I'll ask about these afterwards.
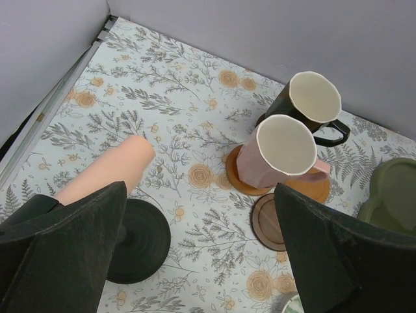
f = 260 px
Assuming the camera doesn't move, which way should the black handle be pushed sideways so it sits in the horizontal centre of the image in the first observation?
Left
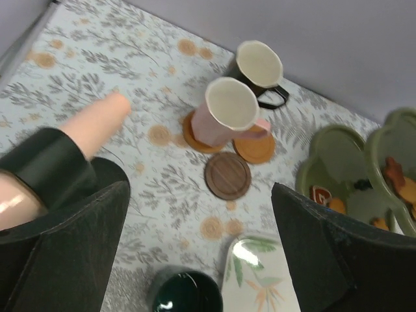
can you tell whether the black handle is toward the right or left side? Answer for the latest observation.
Right
